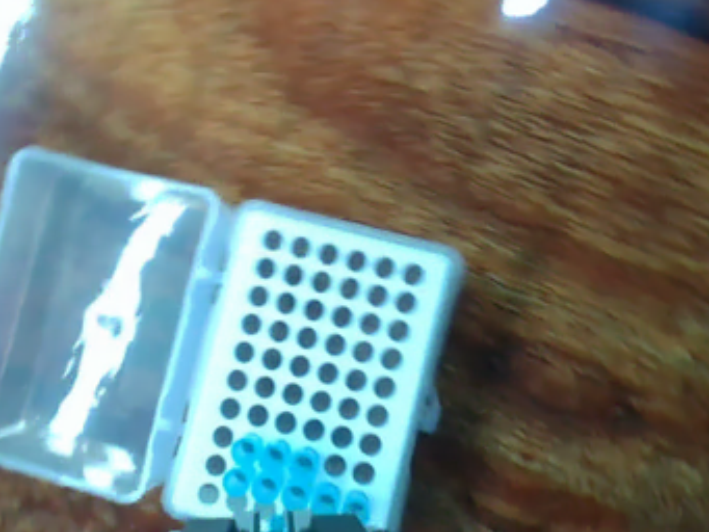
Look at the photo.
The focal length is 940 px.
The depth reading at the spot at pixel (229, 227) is sixteen inches.
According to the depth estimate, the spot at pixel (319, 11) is sixteen inches from the camera.
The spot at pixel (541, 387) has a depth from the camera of sixteen inches.
